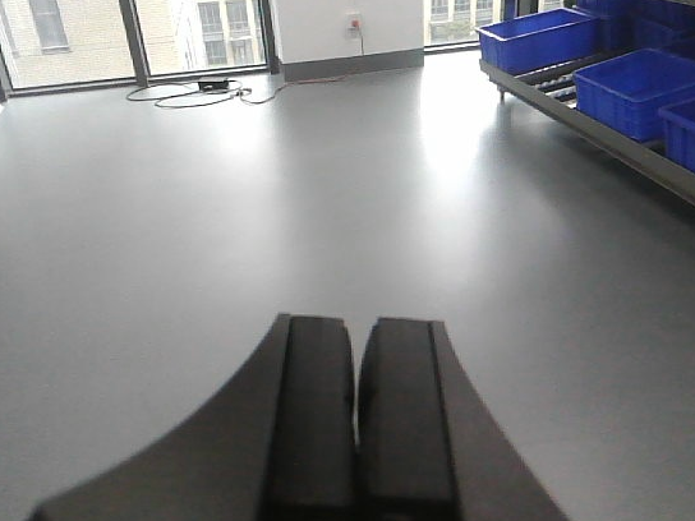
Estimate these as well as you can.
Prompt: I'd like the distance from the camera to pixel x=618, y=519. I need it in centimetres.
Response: 114 centimetres

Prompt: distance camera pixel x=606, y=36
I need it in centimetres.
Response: 275 centimetres

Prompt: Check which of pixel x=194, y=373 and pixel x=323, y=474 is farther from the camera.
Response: pixel x=194, y=373

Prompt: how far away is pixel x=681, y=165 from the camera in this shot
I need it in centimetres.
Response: 189 centimetres

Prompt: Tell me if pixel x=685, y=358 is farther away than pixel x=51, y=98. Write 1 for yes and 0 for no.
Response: 0

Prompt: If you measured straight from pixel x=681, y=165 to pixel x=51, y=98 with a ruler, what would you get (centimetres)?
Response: 332 centimetres

